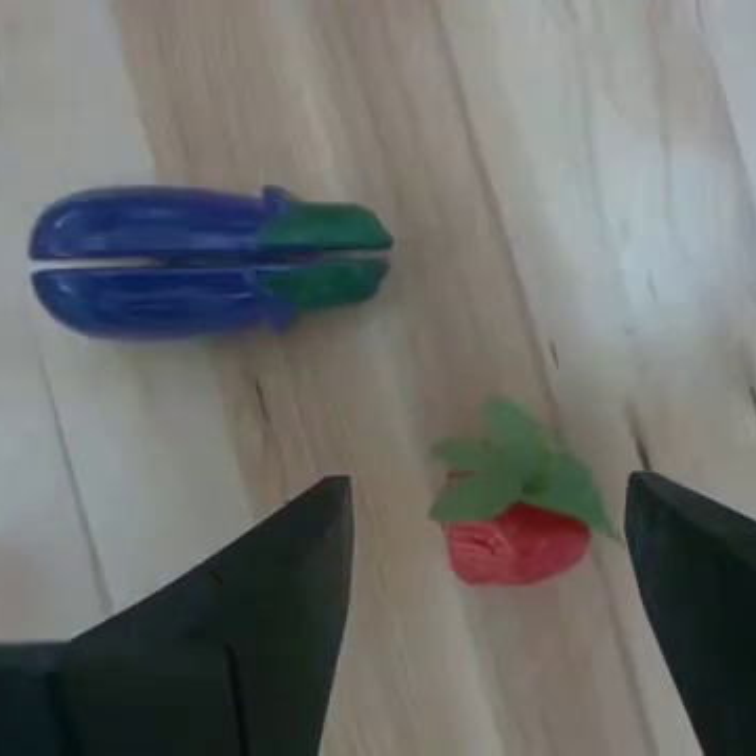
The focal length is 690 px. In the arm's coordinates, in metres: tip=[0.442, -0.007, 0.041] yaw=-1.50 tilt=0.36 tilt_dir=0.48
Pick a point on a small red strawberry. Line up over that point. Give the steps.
Small red strawberry: pixel (519, 532)
Where the gripper would land: (501, 474)
Error right in the picture ≈ 0.003 m
Error up in the picture ≈ -0.009 m
Picture right, in the arm's axes = (cos(yaw), sin(yaw)) = (cos(-1.50), sin(-1.50)) = (0.071, -0.997)
Picture up, in the arm's axes = (-sin(yaw), cos(yaw)) = (0.997, 0.071)
Move = error right * picture right + error up * picture up = 0.003 * (0.071, -0.997) + (-0.009) * (0.997, 0.071) = (-0.009, -0.004) m
Target = tip + move = (0.442, -0.007) + (-0.009, -0.004) = (0.433, -0.011) m
Length of the move = sqrt((-0.009)^2 + (-0.004)^2) = 0.010 m
Already lined up (within 0.02 m)? 0.010 < 0.02, so yes
